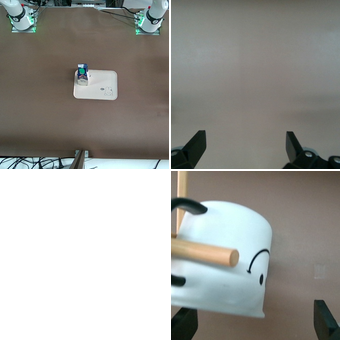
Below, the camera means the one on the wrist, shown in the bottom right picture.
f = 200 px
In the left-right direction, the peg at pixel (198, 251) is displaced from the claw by 28 millimetres left.
